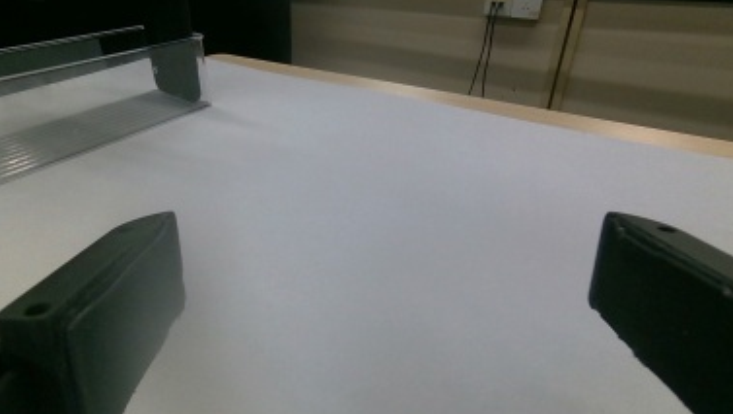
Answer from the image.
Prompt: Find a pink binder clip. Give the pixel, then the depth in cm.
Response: I don't see a pink binder clip.

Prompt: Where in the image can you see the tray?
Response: [41, 123]

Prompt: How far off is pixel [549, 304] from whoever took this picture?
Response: 21.7 cm

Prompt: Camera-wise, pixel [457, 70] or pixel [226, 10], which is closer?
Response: pixel [226, 10]

